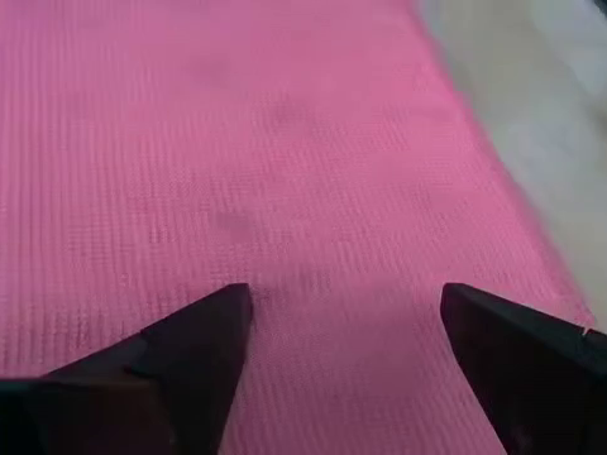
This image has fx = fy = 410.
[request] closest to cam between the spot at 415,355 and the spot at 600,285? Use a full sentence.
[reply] Out of the spot at 415,355 and the spot at 600,285, closest to the camera is the spot at 415,355.
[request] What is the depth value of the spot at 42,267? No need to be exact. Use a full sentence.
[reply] In this image, the depth of the spot at 42,267 is roughly 104mm.
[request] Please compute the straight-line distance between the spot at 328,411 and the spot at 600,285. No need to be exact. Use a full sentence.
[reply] distance from the spot at 328,411 to the spot at 600,285 is roughly 108mm
